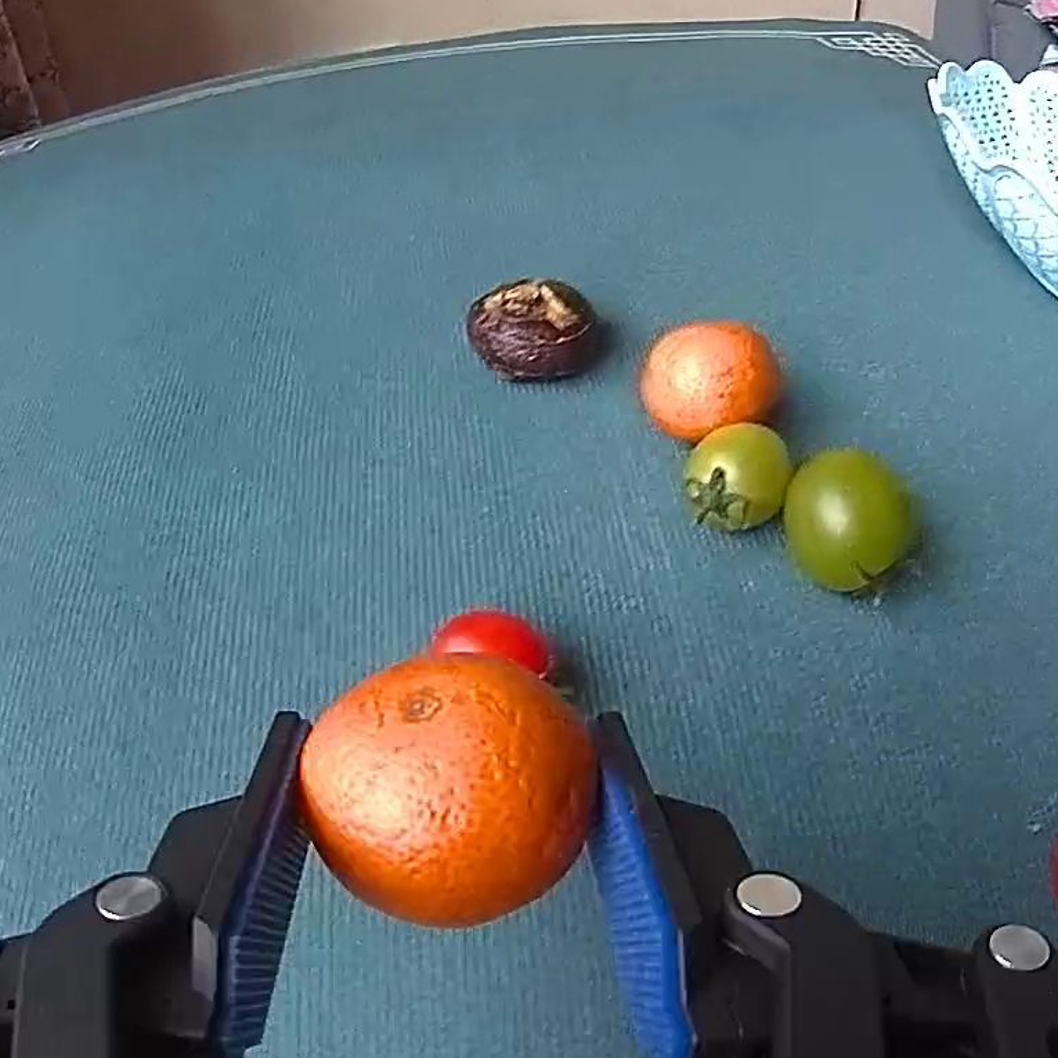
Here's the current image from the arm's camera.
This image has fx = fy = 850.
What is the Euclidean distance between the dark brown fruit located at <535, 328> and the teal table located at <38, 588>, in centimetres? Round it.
16 centimetres
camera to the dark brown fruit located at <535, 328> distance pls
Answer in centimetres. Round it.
25 centimetres
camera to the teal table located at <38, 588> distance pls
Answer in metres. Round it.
0.22 metres
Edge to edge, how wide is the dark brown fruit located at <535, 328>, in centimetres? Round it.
4 centimetres
